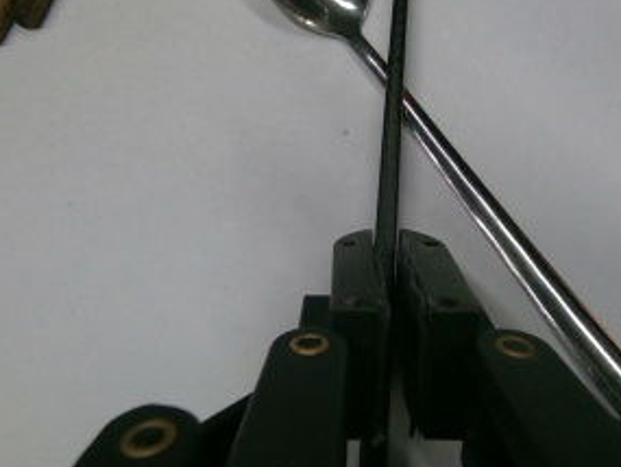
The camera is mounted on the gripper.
Give me the difference in range between the thin black chopstick at (393,112) and the spot at (517,321), the first being farther. Give it in metres. Answer in a sentence. Answer: The distance from the camera to the thin black chopstick at (393,112) exceeds that to the spot at (517,321) by 0.025 m.
does the metal spoon at (443,145) sit further than 0.05 m away from the lens Answer: Yes.
From this vantage point, how far off is the spot at (532,372) in metres? Answer in a sentence. Answer: The distance from the camera to the spot at (532,372) is 0.060 m.
How far away does the spot at (325,252) sit from the point where this was shot in metres? Answer in a sentence. Answer: The spot at (325,252) appears at a camera distance of 0.114 m.
